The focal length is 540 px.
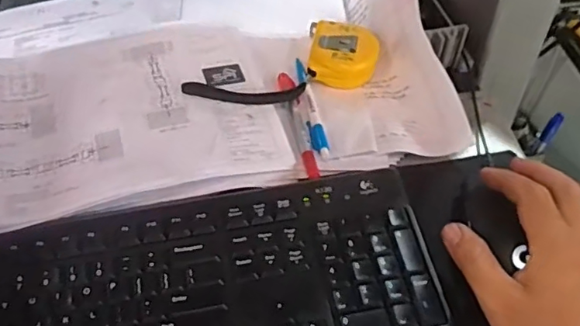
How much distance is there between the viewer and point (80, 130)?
1.501 ft

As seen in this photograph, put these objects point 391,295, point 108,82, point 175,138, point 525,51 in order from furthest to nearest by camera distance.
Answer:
point 525,51 > point 108,82 > point 175,138 > point 391,295

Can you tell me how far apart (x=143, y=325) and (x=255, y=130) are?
0.617ft

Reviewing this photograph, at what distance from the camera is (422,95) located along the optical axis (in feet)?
1.64

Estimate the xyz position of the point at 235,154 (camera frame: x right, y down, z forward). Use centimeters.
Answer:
(-4.5, -0.6, 44.2)

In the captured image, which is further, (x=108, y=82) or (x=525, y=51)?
(x=525, y=51)

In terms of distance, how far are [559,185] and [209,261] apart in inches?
10.05

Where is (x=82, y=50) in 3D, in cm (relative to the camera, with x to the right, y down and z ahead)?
(-20.3, -10.9, 53.5)

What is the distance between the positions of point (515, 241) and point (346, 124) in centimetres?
17.2

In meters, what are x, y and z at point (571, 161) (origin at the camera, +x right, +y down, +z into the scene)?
(0.720, -0.001, 1.416)

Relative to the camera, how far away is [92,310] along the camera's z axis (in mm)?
364

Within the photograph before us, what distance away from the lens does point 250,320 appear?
0.36m

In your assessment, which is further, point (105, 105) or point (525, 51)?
point (525, 51)

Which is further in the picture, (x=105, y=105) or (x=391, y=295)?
(x=105, y=105)

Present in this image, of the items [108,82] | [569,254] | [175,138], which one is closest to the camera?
[569,254]

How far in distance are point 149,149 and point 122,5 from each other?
223 millimetres

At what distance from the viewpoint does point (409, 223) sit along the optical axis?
1.343 ft

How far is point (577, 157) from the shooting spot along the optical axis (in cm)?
140.1

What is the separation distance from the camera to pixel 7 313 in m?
0.36

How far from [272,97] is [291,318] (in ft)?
0.70

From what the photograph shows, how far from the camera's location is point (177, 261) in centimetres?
38.8

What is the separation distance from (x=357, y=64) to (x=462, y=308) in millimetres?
243

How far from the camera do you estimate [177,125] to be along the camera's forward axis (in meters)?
0.46
